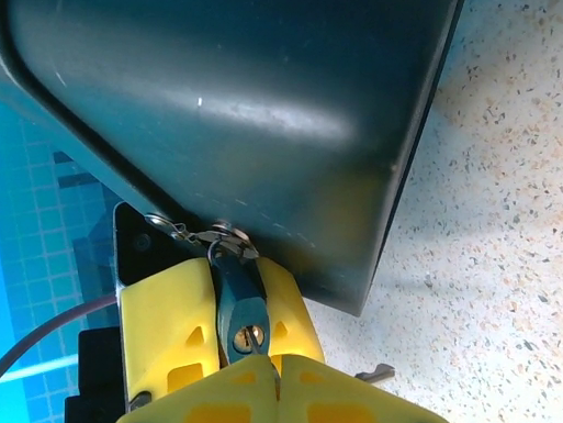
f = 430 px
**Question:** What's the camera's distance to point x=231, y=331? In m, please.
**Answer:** Point x=231, y=331 sits about 0.108 metres away.

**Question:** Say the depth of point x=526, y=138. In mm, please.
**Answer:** Somewhere near 177 millimetres.

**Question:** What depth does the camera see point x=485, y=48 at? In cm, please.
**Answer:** I'd say 18.9 centimetres.

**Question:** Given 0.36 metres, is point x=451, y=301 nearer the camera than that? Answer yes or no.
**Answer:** Yes.

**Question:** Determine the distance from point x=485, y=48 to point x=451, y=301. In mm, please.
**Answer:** That's roughly 134 millimetres.

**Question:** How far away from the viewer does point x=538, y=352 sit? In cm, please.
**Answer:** Roughly 19.0 centimetres.

